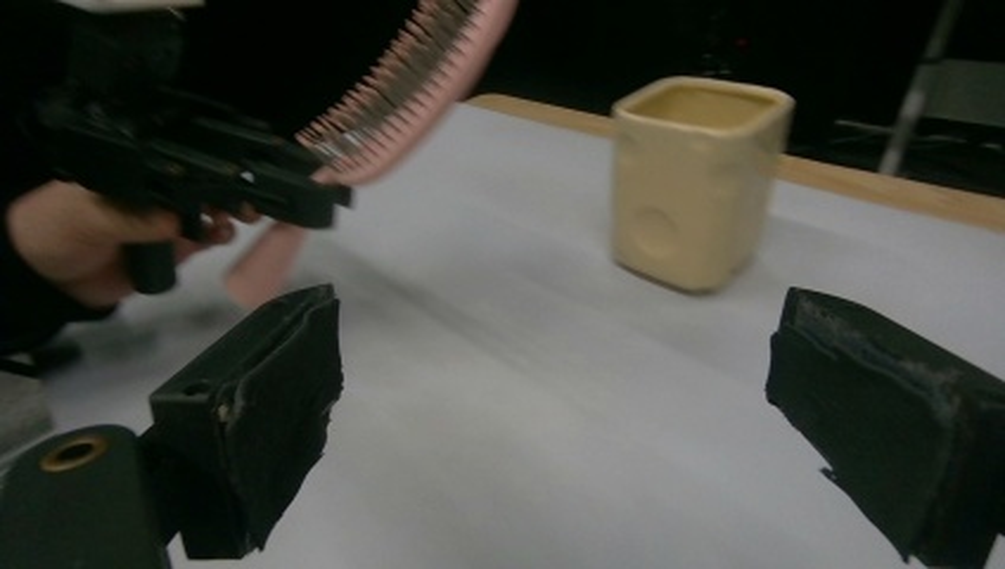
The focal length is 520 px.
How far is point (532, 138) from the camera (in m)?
0.558
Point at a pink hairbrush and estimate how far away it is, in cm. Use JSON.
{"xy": [397, 74], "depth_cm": 23.7}
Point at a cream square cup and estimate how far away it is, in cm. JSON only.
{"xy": [693, 178], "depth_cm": 28.0}
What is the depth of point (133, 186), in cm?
23.6
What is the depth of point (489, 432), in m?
0.261
